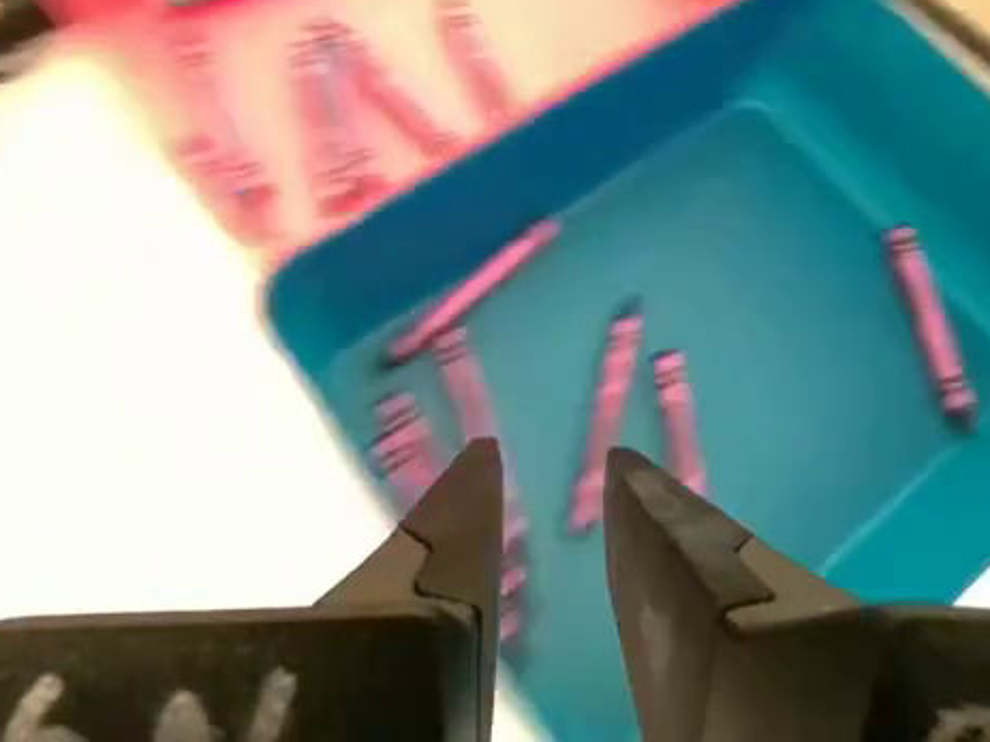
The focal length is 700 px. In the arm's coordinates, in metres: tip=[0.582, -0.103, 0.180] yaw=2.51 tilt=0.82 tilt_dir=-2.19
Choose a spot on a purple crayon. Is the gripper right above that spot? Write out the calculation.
Purple crayon: pixel (937, 338)
Where the gripper would land: (524, 592)
Gap right in the image ≈ 0.160 m
Gap up in the image ≈ 0.092 m
Image right, in the arm's axes = (cos(yaw), sin(yaw)) = (cos(2.51), sin(2.51)) = (-0.807, 0.590)
Image up, in the arm's axes = (-sin(yaw), cos(yaw)) = (-0.590, -0.807)
Move = gap right × image right + gap up × image up = 0.160 × (-0.807, 0.590) + 0.092 × (-0.590, -0.807) = (-0.183, 0.020) m
Target = tip + move = (0.582, -0.103) + (-0.183, 0.020) = (0.399, -0.083) m
Length of the move = √((-0.183)² + 0.020²) = 0.184 m
Lined up (within 0.02 m)? 0.184 ≥ 0.02, so no
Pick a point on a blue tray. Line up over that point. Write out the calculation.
Blue tray: pixel (794, 133)
Where the gripper would land: (524, 592)
Gap right in the image ≈ 0.119 m
Gap up in the image ≈ 0.186 m
Image right, in the arm's axes = (cos(yaw), sin(yaw)) = (cos(2.51), sin(2.51)) = (-0.807, 0.590)
Image up, in the arm's axes = (-sin(yaw), cos(yaw)) = (-0.590, -0.807)
Move = gap right × image right + gap up × image up = 0.119 × (-0.807, 0.590) + 0.186 × (-0.590, -0.807) = (-0.206, -0.080) m
Target = tip + move = (0.582, -0.103) + (-0.206, -0.080) = (0.376, -0.183) m
Length of the move = √((-0.206)² + (-0.080)²) = 0.221 m
Lined up before moving (within 0.02 m)? 0.221 ≥ 0.02, so no
